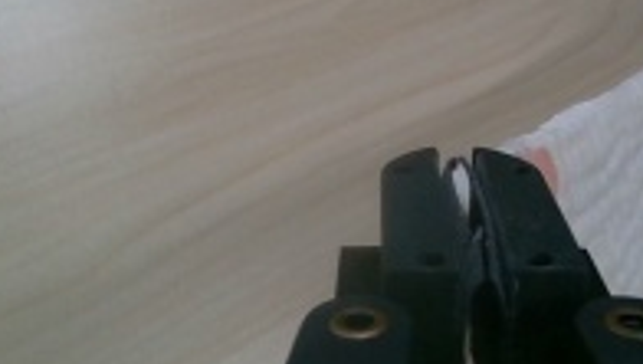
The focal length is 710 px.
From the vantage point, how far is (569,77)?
0.312m

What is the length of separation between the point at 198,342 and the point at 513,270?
13.5cm

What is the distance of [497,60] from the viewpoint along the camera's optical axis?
0.307 metres

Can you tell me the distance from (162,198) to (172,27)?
82mm

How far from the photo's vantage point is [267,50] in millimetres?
278

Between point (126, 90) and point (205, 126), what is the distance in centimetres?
3.0

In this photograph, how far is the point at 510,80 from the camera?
30.0 cm

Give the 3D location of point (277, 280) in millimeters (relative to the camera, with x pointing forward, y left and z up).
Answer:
(213, 13, -29)

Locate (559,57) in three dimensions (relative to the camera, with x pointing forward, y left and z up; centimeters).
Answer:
(32.0, -11.1, 5.8)

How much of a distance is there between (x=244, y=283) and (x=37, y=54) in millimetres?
112

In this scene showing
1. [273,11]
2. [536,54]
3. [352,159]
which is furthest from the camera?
[536,54]

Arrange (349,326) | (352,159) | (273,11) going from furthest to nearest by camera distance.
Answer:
(273,11), (352,159), (349,326)

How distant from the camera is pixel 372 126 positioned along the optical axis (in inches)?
10.38

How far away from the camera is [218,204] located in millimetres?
226

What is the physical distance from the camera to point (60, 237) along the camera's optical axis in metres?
0.207

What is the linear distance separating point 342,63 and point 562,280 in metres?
0.216

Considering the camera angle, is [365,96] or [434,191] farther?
[365,96]

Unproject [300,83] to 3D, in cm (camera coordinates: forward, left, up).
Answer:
(27.0, 0.7, 3.7)

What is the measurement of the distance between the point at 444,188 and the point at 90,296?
13.1 cm

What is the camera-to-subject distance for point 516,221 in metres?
0.086

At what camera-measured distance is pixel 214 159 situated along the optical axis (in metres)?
0.238

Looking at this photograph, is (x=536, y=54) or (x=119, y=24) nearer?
(x=119, y=24)

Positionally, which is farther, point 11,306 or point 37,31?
point 37,31
